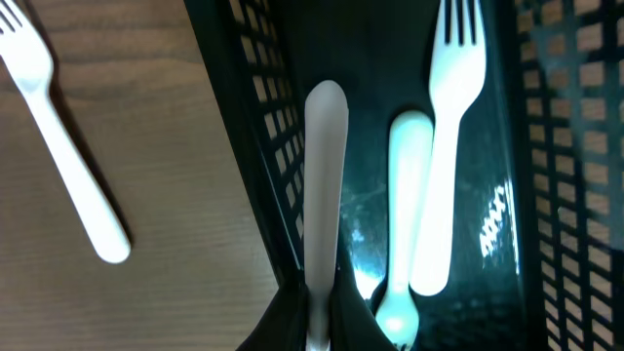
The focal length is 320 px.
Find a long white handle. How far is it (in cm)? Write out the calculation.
Position in the image: (98, 217)
Endpoints: (39, 90), (119, 263)
Size in the image = √((119 - 39)² + (263 - 90)²) = 191 px
Real size ≈ 10.8 cm
Distance from the camera = focal length × real size / size in the image = 320 × 10.8 / 191 = 18.1 cm
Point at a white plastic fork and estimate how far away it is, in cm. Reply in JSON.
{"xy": [458, 59], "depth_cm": 15.0}
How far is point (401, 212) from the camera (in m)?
0.176
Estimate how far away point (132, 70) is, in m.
0.168
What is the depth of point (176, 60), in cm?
16.6
